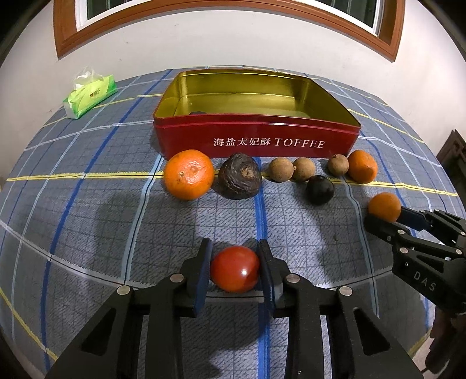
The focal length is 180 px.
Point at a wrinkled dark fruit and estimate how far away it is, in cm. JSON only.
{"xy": [239, 180], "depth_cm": 13.9}
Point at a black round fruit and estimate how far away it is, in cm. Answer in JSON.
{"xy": [319, 190], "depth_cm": 14.4}
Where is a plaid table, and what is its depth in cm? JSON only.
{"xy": [86, 221], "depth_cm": 13.1}
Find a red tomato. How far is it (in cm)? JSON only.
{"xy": [234, 269], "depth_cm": 9.6}
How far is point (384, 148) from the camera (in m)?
0.234
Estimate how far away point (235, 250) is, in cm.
10.4
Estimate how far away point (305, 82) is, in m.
0.262
